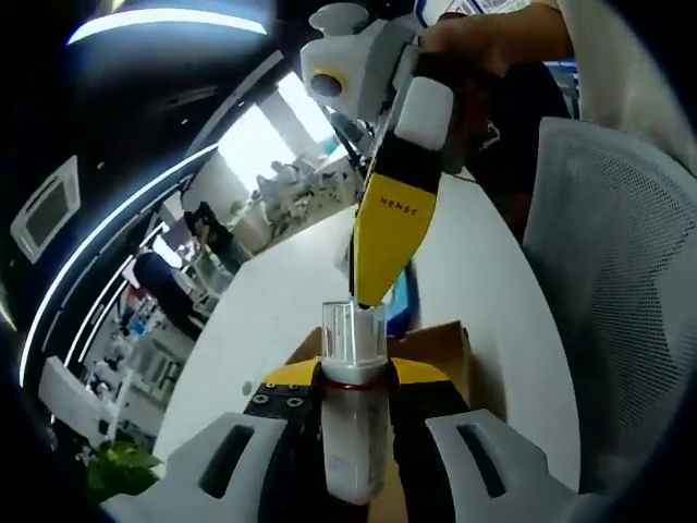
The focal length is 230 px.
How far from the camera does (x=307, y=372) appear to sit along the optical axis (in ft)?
0.313

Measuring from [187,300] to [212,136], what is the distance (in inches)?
157.07

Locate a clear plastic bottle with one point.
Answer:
(352, 409)

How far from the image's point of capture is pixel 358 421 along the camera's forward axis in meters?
0.088

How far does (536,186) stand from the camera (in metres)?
0.255

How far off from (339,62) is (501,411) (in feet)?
1.133

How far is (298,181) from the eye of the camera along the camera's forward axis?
3688 mm

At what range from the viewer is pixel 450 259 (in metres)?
0.401

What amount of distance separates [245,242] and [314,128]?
2634 millimetres

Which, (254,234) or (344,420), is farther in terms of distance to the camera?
(254,234)

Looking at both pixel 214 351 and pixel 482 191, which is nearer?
pixel 482 191

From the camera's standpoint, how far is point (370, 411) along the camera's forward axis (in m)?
0.090

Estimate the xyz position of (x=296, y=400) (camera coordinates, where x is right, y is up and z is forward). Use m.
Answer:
(-0.021, -0.049, 0.068)

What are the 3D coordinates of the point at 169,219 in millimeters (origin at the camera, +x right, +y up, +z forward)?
(-4916, 1054, 4484)

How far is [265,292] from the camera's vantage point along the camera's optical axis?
2.449 feet

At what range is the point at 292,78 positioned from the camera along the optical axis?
338.9 centimetres

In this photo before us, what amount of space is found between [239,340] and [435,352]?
59.5cm

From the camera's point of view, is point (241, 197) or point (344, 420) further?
point (241, 197)
